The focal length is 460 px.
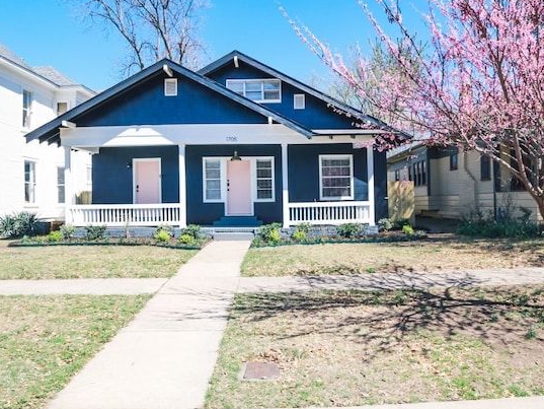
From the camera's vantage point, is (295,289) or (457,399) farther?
(295,289)

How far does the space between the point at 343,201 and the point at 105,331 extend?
12.0 metres

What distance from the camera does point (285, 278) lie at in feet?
29.4

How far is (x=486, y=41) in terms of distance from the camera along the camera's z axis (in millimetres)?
5288

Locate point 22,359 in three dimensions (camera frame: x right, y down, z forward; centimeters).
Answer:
(-267, 166, 495)

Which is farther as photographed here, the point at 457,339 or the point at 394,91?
the point at 394,91

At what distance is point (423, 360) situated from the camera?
466 centimetres

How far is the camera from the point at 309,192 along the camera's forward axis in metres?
16.9

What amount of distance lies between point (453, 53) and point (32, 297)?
7413mm

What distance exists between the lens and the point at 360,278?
346 inches

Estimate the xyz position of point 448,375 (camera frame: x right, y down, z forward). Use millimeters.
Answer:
(1687, 1628, 4331)

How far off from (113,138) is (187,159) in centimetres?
284

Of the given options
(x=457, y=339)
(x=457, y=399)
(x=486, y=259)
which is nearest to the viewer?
(x=457, y=399)

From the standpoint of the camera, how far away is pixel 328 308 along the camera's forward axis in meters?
6.68

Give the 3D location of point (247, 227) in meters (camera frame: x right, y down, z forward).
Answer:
(-0.83, 0.80, 15.65)

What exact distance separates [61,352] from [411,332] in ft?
13.3

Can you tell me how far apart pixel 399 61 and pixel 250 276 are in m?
5.14

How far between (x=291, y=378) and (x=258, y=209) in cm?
1270

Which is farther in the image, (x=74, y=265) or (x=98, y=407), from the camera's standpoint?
(x=74, y=265)

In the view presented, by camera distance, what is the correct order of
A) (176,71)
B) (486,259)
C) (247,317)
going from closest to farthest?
(247,317), (486,259), (176,71)

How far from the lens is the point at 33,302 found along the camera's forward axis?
23.9 ft

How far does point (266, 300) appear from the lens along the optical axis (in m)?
7.21

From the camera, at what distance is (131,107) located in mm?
15313
